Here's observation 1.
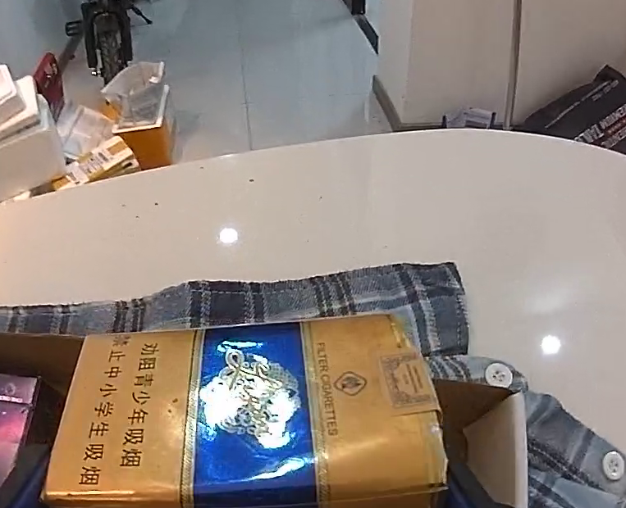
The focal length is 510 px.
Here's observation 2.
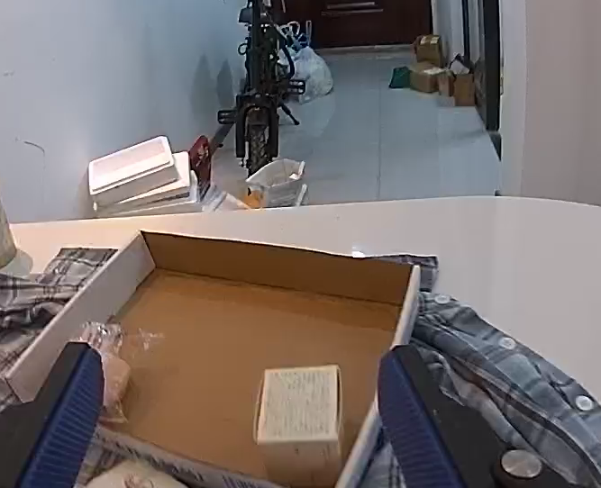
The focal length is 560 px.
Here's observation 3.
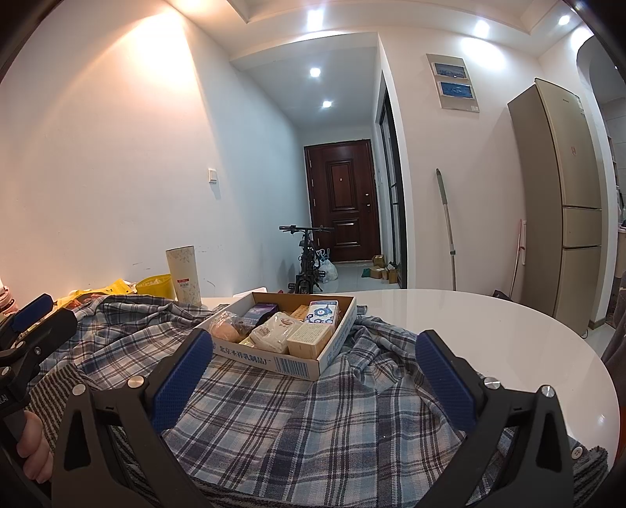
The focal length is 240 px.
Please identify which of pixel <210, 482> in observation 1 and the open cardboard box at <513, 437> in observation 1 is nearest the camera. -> pixel <210, 482> in observation 1
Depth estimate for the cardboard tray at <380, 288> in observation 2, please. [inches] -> about 15.7 inches
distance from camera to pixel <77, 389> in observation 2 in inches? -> about 3.9 inches
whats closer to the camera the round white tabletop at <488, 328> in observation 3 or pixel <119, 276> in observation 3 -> the round white tabletop at <488, 328> in observation 3
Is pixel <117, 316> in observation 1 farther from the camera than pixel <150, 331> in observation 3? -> nope
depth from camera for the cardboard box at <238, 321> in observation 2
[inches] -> about 16.4 inches
